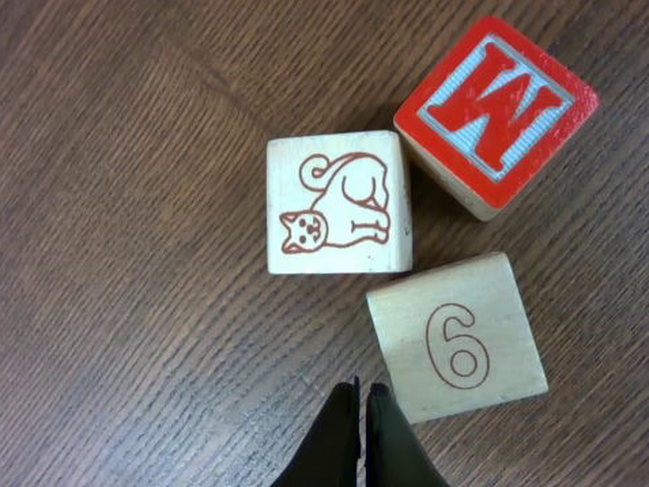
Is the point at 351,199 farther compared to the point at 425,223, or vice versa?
the point at 425,223

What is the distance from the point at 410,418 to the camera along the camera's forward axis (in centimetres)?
9.0

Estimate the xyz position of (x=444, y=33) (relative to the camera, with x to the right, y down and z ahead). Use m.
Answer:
(0.033, -0.058, 0.119)

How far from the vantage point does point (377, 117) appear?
124 millimetres

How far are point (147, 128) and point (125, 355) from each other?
0.072 meters

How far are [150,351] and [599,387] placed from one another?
12.9 centimetres

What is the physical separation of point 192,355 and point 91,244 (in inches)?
1.98

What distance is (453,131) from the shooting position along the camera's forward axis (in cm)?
8.9

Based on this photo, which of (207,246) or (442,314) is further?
(207,246)

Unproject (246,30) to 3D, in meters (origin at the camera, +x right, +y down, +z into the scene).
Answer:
(-0.023, -0.065, 0.136)

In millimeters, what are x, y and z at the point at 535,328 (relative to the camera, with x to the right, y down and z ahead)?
(55, 22, 111)

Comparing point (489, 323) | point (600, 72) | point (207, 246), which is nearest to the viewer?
point (489, 323)

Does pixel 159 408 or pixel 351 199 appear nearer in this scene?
pixel 351 199

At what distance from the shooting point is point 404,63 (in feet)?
0.401

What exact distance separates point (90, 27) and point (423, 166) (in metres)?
0.123

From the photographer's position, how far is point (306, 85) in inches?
5.12

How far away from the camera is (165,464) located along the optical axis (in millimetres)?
139

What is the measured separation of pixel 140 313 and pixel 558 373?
12.3 centimetres

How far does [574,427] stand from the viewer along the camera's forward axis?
4.23 inches

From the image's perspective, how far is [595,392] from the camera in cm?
10.6

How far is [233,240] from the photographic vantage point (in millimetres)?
135

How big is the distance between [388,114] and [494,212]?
46 millimetres

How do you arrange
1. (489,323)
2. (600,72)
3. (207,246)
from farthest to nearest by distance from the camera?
1. (207,246)
2. (600,72)
3. (489,323)
